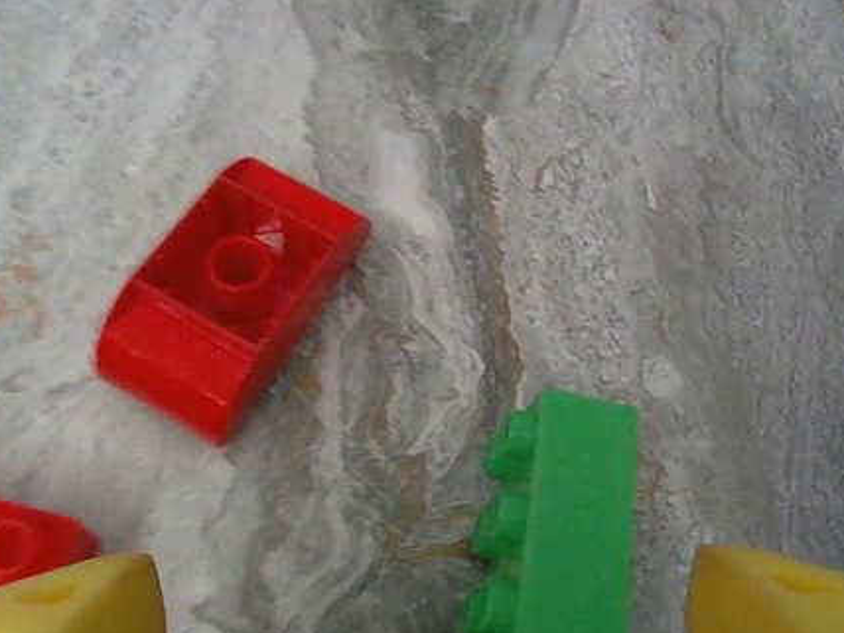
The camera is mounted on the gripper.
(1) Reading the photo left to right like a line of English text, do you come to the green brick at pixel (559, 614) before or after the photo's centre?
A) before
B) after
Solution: B)
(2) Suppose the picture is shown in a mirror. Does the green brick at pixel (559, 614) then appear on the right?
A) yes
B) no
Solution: B)
